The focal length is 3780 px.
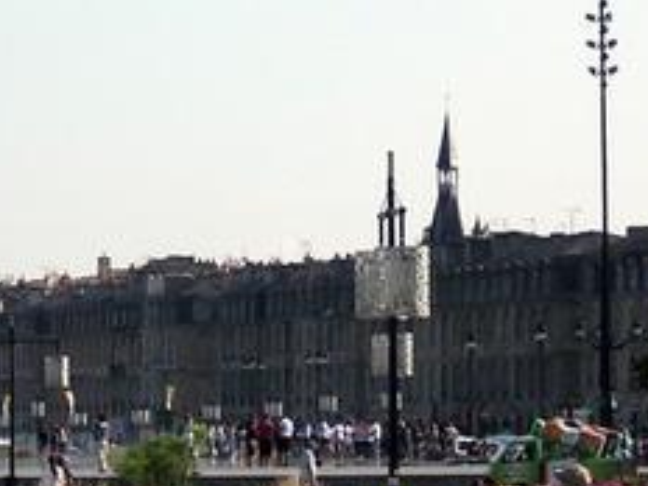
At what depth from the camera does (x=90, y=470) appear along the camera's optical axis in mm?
74103

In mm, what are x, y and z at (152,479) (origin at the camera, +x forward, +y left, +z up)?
(50554, 2299, -3160)

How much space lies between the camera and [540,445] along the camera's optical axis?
44512mm

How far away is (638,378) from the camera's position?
43.3 metres

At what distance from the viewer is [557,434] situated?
44426 millimetres

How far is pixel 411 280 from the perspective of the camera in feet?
91.1

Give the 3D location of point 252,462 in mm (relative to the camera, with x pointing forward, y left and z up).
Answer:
(76219, 1436, -4422)

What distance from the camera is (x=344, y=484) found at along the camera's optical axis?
58.1 meters

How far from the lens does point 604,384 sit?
51.8 metres

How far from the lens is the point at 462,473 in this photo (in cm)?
6038

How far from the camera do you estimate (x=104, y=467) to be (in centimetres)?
6463

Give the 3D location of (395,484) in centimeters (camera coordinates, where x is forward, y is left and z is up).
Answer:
(2615, -49, -167)
